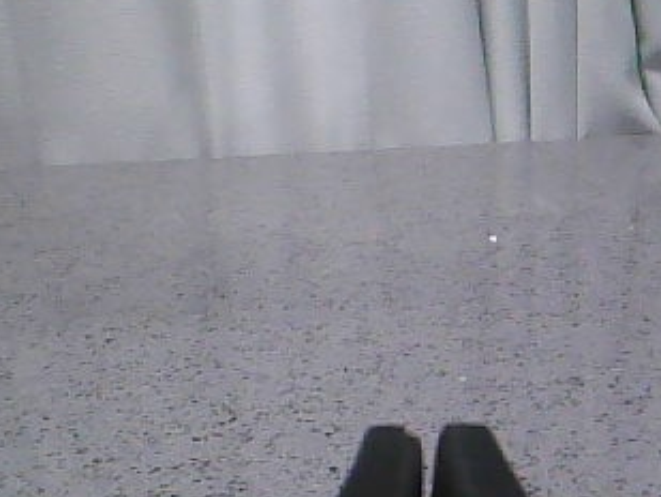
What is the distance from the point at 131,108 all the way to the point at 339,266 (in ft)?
0.921

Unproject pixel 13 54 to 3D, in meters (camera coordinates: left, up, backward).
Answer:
(0.208, 0.129, -0.720)

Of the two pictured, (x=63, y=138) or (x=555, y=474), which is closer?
(x=555, y=474)

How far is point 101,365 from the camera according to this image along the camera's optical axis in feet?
1.414

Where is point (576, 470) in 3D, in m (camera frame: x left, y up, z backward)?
(-0.076, -0.069, -0.326)

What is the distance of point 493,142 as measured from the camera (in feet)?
2.386

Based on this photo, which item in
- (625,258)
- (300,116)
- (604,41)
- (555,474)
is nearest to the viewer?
(555,474)

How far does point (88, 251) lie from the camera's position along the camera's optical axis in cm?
56.8

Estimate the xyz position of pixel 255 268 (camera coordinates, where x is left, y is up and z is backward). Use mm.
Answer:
(36, -10, -523)

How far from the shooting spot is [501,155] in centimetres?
68.4

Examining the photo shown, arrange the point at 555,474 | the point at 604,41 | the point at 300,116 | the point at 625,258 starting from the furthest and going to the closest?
the point at 300,116 > the point at 604,41 > the point at 625,258 > the point at 555,474

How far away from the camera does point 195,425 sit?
1.235ft

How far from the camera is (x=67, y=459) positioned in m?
0.364

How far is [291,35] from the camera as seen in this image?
71.9 centimetres

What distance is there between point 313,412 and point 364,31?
1.272 feet

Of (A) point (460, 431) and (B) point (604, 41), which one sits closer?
(A) point (460, 431)

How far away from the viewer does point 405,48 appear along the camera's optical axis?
2.315ft

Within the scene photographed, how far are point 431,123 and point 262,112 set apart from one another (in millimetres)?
118

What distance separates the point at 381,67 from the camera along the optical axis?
71.2cm

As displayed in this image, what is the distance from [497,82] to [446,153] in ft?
0.217

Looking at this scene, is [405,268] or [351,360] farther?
[405,268]

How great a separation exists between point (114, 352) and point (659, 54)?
1.451 feet

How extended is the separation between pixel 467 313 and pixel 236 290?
0.372 ft
